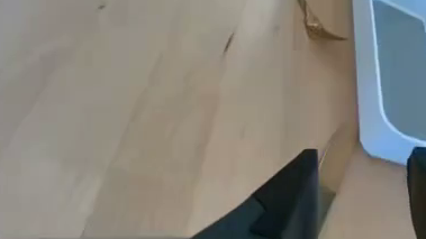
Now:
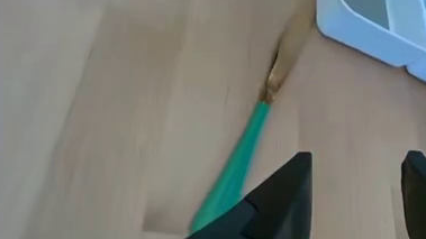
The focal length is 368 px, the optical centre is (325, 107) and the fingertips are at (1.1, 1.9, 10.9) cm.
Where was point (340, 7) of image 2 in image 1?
[389, 132]
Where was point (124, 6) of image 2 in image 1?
[126, 165]
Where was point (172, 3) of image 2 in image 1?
[187, 148]
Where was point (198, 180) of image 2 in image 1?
out of view
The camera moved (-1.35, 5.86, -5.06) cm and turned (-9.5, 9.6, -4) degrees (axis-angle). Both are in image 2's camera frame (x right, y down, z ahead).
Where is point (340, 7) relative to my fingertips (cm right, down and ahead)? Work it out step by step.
Same point in image 1: (389, 132)
Lens distortion: small
Corrected for the turn = (389, 132) rotated by (9.5, -9.6, 4) degrees = (327, 73)
Disparity in y = 73 − 7 = 66 px
Pixels from centre = 73 − 107 = -34 px
Depth = (focal length × move down − pixels from centre × move ahead) / disparity = (368 × 5.86 − (-34) × (-5.06)) / 66 = (2156.48 − 172.04) / 66 = 1984.44 / 66 = 30.1 cm
Right of the camera = (x − centre x) × depth / focal length = (340 − 325) × 30.1 / 368 = 1.2 cm
Down from the camera = (y − centre y) × depth / focal length = (7 − 107) × 30.1 / 368 = -8.2 cm
From the fingertips = (right, down, depth) − fingertips = (1.2, -8.2, 30.1) − (1.1, 1.9, 10.9) = (0.1, -10.1, 19.2) cm
Between the fingers? no
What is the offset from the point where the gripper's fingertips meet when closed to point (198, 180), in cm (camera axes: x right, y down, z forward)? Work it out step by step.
Same point in image 1: out of view, so can't triangulate
Estimated depth ≈ 22.0 cm
Right of the camera = (x − centre x) × depth / focal length = (198 − 325) × 22.0 / 368 = -7.6 cm
Down from the camera = (y − centre y) × depth / focal length = (180 − 107) × 22.0 / 368 = 4.4 cm
From the fingertips = (right, down, depth) − fingertips = (-7.6, 4.4, 22.0) − (1.1, 1.9, 10.9) = (-8.7, 2.5, 11.1) cm
Between the fingers? no
